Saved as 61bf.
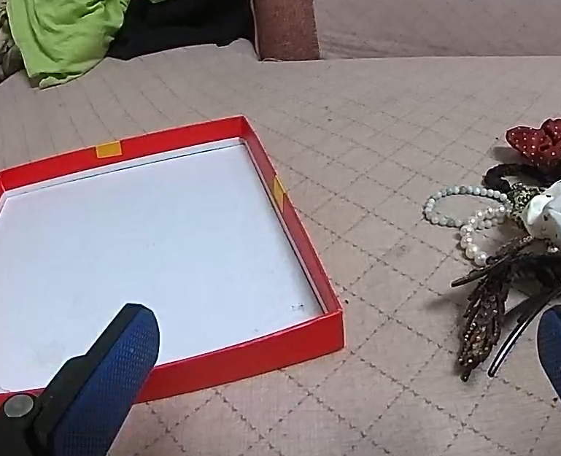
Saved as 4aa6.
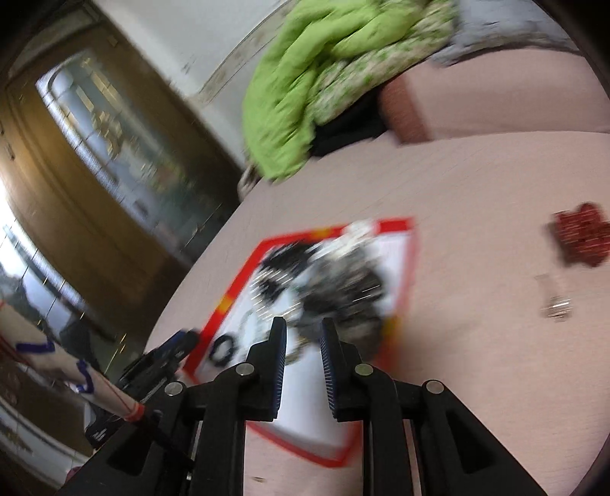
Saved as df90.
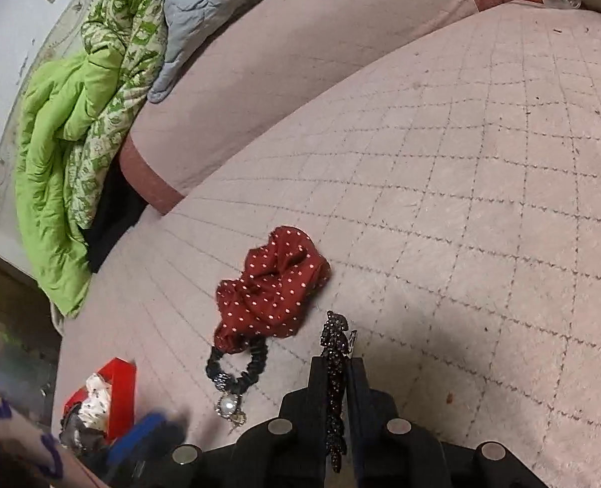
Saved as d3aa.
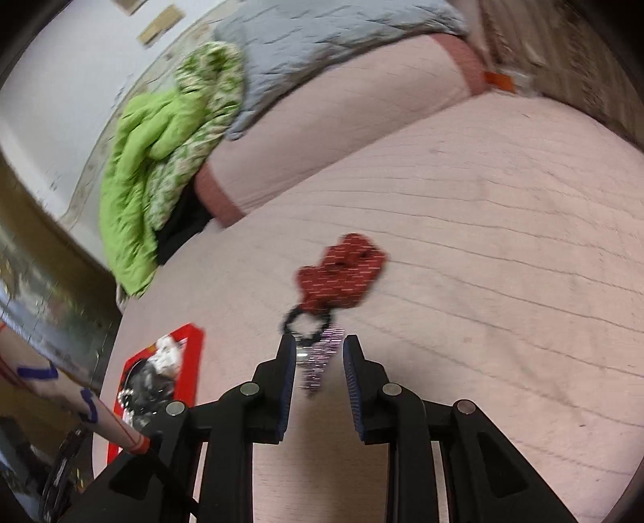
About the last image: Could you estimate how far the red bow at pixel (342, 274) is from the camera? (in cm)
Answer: roughly 22.8 cm
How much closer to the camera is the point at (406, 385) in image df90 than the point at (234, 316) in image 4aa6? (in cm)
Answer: 22.0 cm
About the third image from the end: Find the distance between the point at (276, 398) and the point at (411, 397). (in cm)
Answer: roughly 4.8 cm
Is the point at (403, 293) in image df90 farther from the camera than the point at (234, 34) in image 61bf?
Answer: no
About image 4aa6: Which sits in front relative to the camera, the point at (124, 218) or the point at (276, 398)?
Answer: the point at (276, 398)
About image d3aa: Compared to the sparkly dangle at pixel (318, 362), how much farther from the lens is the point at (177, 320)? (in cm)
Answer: roughly 20.8 cm
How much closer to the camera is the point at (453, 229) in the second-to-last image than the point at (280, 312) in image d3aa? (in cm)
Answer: 11.7 cm
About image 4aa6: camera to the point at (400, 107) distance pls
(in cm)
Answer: roughly 42.4 cm
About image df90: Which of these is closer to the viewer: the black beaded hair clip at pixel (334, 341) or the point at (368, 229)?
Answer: the black beaded hair clip at pixel (334, 341)
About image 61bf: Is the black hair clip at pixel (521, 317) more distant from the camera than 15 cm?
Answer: yes
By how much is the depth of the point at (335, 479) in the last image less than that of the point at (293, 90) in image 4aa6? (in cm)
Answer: 40.7 cm
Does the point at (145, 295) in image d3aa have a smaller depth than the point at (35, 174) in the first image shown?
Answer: no
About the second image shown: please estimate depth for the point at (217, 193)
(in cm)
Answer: roughly 109.9 cm
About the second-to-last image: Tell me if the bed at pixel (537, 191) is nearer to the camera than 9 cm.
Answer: no
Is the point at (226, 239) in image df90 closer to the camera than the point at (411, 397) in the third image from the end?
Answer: no
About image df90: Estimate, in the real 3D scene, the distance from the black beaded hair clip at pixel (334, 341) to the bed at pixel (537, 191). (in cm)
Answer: roughly 14.6 cm
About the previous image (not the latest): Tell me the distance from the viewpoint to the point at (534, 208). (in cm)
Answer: roughly 13.6 cm
